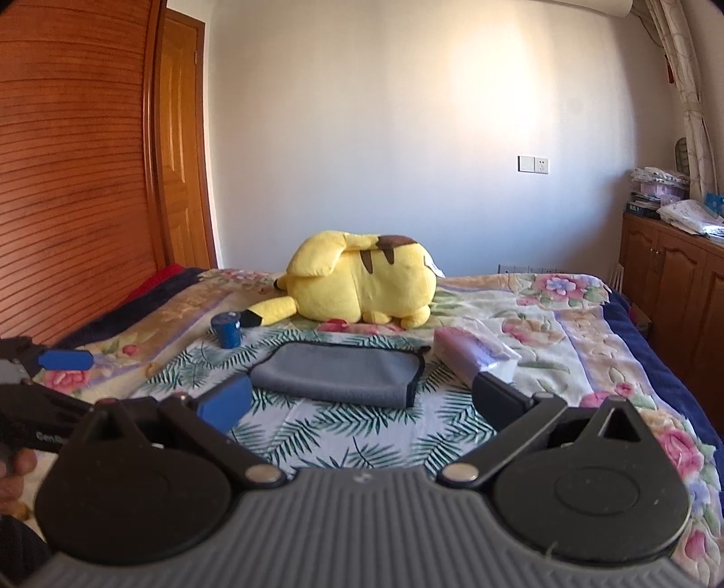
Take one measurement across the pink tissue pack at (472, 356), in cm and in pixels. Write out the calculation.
Real size ~ 9.8 cm
Edges: (456, 375), (493, 332)
Size in pixels = sqrt((493 - 456)**2 + (375 - 332)**2) = 57 px
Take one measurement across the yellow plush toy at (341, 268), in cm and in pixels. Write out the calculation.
Real size ~ 21.4 cm
Edges: (341, 318), (342, 232)
Size in pixels = sqrt((342 - 341)**2 + (318 - 232)**2) = 86 px
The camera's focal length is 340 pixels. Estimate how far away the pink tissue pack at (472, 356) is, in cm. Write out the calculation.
Depth = focal length * real size / size in pixels = 340 * 9.8 / 57 = 58.5 cm
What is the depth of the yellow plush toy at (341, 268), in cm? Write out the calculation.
Depth = focal length * real size / size in pixels = 340 * 21.4 / 86 = 84.6 cm
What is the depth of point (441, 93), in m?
1.458
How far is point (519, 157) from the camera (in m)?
1.484
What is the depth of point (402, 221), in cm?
176.0
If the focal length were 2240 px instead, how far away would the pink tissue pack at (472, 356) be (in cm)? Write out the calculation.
Depth = focal length * real size / size in pixels = 2240 * 9.8 / 57 = 385.1 cm
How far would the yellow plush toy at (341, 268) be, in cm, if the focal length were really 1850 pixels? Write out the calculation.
Depth = focal length * real size / size in pixels = 1850 * 21.4 / 86 = 460.3 cm
